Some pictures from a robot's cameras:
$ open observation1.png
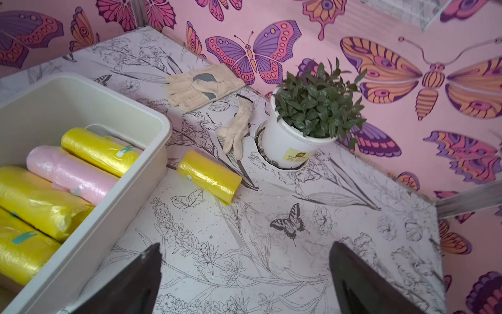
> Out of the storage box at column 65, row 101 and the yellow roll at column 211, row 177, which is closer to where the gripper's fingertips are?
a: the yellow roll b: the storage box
a
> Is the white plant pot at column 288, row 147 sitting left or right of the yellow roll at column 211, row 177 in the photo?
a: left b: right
b
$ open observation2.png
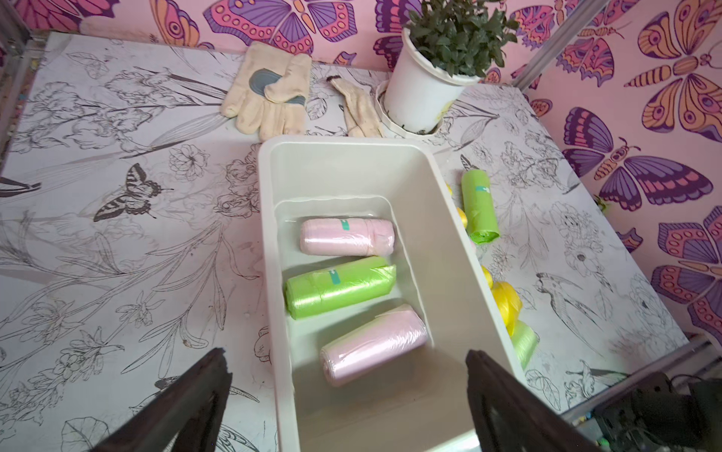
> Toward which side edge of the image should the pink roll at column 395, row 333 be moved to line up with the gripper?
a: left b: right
a
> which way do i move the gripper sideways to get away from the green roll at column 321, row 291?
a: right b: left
a
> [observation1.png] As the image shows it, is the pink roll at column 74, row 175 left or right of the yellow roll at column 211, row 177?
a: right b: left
b
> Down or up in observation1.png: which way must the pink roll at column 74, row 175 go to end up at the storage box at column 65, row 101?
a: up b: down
a
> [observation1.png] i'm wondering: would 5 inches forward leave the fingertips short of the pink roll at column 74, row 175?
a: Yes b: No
a
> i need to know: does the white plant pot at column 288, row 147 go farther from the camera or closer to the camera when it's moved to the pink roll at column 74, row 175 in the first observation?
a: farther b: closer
b
